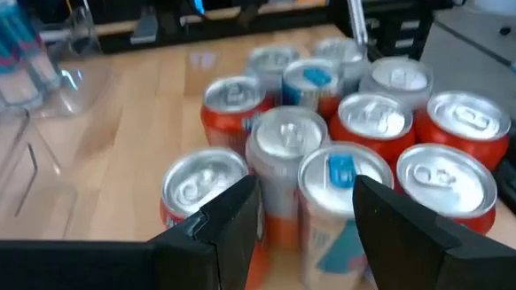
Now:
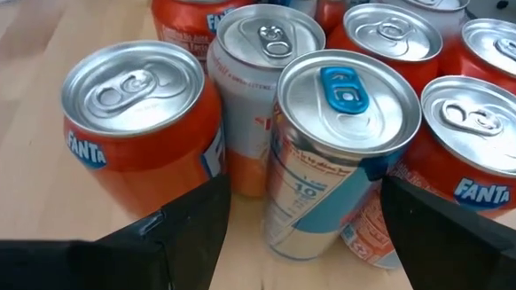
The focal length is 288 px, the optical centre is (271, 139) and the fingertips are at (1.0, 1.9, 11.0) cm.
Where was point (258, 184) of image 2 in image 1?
[292, 238]
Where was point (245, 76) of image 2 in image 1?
[274, 164]
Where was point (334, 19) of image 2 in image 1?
[332, 107]
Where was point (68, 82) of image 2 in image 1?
[164, 183]
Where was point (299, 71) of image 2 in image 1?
[311, 160]
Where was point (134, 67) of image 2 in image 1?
[202, 167]
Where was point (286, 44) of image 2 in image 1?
[300, 136]
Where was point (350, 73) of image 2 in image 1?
[346, 157]
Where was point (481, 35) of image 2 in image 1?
[443, 107]
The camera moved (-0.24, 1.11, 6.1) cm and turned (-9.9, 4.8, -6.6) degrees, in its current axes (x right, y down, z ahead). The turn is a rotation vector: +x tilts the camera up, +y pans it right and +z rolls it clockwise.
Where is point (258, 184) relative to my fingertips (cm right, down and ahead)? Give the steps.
Match in image 1: (292, 238)
Lens distortion: small
With the camera's turn undone = (292, 238) rotated by (9.9, -4.8, 6.6) degrees = (259, 185)
Shift in x = 259 - 258 = 1 px, too small to triangulate
Depth by eye ≈ 19.4 cm
Right of the camera = (x - centre x) * depth / focal length = (258 - 271) * 19.4 / 288 = -0.9 cm
Down from the camera = (y - centre y) * depth / focal length = (184 - 139) * 19.4 / 288 = 3.0 cm
Offset = (right, down, depth) - fingertips = (-0.9, 3.0, 19.4) - (1.0, 1.9, 11.0) = (-1.9, 1.1, 8.4) cm
Between the fingers? no
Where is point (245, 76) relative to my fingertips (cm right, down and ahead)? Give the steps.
Match in image 1: (274, 164)
Lens distortion: small
With the camera's turn undone = (274, 164) rotated by (9.9, -4.8, 6.6) degrees = (250, 113)
Shift in y = 113 - 76 = 37 px
Pixels from centre = 113 - 139 = -26 px
Depth = (focal length * move down - pixels from centre * move ahead) / shift = (288 * 1.11 - (-26) * 6.1) / 37 = (319.68 - (-158.6)) / 37 = 478.28 / 37 = 12.9 cm
Right of the camera = (x - centre x) * depth / focal length = (245 - 271) * 12.9 / 288 = -1.2 cm
Down from the camera = (y - centre y) * depth / focal length = (76 - 139) * 12.9 / 288 = -2.8 cm
Offset = (right, down, depth) - fingertips = (-1.2, -2.8, 12.9) - (1.0, 1.9, 11.0) = (-2.2, -4.7, 1.9) cm
Between the fingers? no
